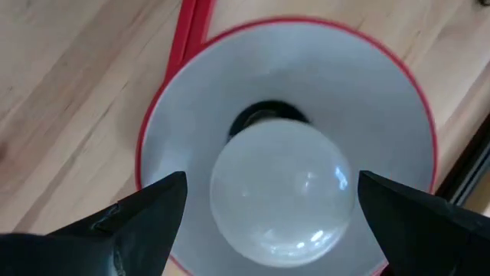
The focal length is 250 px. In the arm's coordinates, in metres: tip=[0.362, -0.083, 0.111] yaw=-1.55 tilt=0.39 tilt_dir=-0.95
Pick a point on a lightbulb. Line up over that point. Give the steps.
Lightbulb: at (281, 188)
Going straight down, the gripper lands at: (272, 180)
Offset right in the picture ≈ 0.001 m
Offset up in the picture ≈ -0.001 m
Picture right, in the arm's axes = (cos(yaw), sin(yaw)) = (cos(-1.55), sin(-1.55)) = (0.021, -1.000)
Picture up, in the arm's axes = (-sin(yaw), cos(yaw)) = (1.000, 0.021)
Move = offset right * picture right + offset up * picture up = 0.001 * (0.021, -1.000) + (-0.001) * (1.000, 0.021) = (-0.001, -0.001) m
Goal = tip + move = (0.362, -0.083) + (-0.001, -0.001) = (0.361, -0.084) m
Distance to move = sqrt((-0.001)^2 + (-0.001)^2) = 0.001 m
Lined up to begin with (within 0.02 m)? 0.001 < 0.02, so yes
